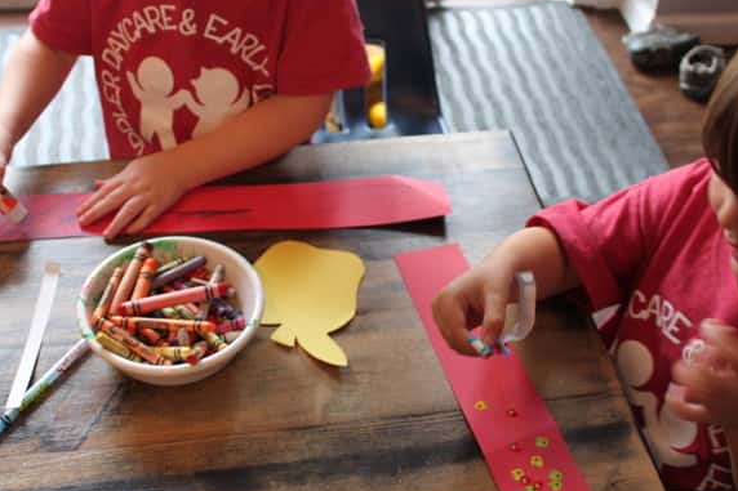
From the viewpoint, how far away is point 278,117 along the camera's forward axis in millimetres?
1111

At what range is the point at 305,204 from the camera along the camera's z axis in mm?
1013

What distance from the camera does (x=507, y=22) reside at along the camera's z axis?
9.13ft

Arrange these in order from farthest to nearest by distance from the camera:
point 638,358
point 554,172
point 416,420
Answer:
point 554,172 → point 638,358 → point 416,420

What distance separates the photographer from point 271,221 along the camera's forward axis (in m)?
0.99

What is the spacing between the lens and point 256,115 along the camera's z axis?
1108 mm

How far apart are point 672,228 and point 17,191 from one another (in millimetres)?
666

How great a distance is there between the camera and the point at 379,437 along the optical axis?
2.63 ft

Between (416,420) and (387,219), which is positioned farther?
(387,219)

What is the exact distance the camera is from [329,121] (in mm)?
1551

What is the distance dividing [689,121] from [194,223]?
1.78m

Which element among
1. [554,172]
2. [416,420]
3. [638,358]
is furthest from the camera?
[554,172]

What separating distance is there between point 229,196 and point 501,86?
164 centimetres

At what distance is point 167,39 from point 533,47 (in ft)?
5.60

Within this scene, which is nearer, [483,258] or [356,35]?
[483,258]

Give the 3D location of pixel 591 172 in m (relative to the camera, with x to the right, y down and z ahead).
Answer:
(0.52, -0.17, 2.29)

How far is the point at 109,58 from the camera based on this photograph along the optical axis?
1.21 meters

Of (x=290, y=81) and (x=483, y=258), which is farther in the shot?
(x=290, y=81)

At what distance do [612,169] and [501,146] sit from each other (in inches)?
50.4

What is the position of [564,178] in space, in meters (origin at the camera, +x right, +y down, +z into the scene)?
(0.45, -0.16, 2.27)

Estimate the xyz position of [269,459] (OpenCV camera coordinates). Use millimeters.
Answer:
(-78, 167, 783)

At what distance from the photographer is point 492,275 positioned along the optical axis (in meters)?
0.89

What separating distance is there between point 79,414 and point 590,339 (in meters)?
0.45
